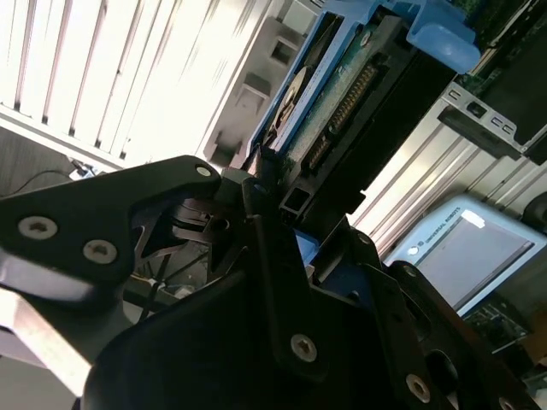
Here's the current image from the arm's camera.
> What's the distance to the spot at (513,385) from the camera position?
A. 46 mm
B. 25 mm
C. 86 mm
C
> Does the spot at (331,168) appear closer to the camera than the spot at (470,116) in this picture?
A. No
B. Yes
B
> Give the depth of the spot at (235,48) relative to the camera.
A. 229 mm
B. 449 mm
B
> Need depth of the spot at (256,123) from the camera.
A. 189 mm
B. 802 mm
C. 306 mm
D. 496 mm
D
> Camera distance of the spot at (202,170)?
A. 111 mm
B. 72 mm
A
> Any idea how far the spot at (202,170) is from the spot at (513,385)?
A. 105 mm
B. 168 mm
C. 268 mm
A
